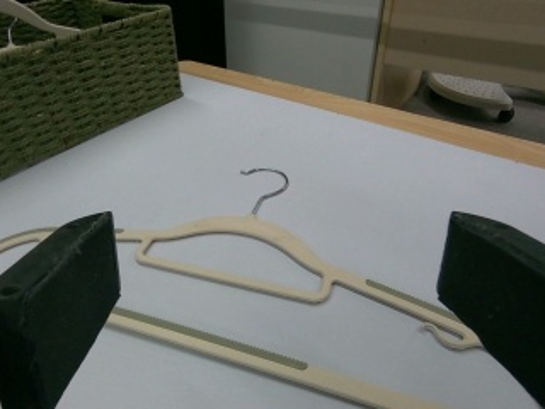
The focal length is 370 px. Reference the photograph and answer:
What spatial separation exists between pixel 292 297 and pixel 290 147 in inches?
8.05

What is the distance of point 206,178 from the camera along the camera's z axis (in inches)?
14.60

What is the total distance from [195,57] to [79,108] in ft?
3.24

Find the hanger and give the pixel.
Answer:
(240, 230)

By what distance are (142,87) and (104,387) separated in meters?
0.38

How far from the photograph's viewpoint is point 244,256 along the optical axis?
0.29m

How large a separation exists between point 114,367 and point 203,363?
0.05 metres

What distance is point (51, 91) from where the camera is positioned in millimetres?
384

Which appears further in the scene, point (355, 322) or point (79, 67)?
point (79, 67)

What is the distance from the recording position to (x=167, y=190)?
0.36m

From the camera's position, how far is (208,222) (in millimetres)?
315

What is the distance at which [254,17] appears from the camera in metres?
1.59

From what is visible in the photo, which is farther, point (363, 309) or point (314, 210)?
point (314, 210)

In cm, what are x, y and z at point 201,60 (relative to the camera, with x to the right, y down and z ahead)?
(-26.2, -52.8, 133.9)

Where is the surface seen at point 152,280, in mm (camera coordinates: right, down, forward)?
(-90, 56, 268)

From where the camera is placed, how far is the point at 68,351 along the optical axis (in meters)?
0.07

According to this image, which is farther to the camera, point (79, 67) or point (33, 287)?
point (79, 67)

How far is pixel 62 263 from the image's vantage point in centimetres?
6.7
